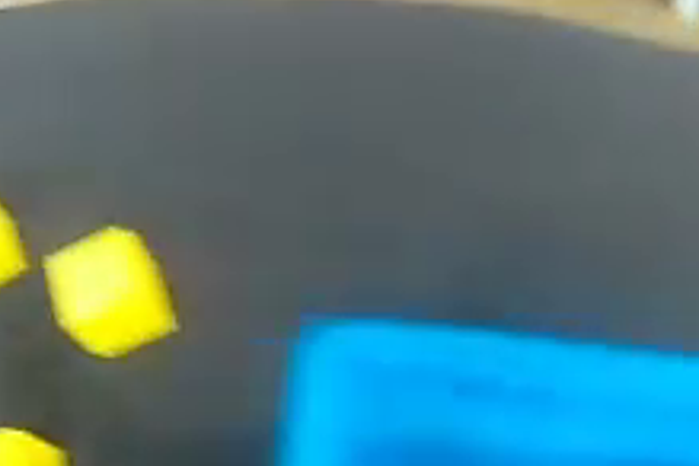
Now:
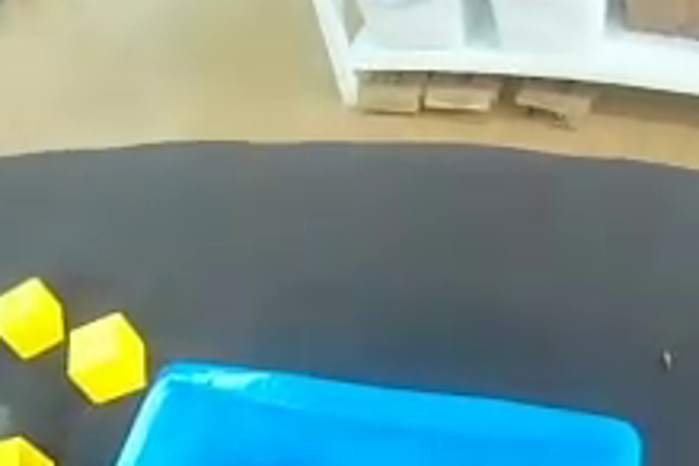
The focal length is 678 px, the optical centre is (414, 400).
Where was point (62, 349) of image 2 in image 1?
[33, 284]
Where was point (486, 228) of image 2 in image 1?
[570, 119]
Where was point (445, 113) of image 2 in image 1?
out of view
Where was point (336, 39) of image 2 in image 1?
out of view
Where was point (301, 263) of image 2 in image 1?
[352, 153]
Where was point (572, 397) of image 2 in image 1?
out of view
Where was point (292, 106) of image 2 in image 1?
out of view
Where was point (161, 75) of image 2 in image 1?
out of view
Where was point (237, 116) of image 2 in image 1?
out of view
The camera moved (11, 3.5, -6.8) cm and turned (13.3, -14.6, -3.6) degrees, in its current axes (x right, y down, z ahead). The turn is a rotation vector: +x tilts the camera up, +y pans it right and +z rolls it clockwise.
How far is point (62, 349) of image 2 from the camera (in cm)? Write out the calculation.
In image 1: (33, 284)
Lens distortion: too large to triangulate
Depth ≈ 35.6 cm
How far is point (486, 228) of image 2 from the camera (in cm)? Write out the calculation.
In image 1: (570, 119)
Lens distortion: too large to triangulate
Depth ≈ 34.3 cm
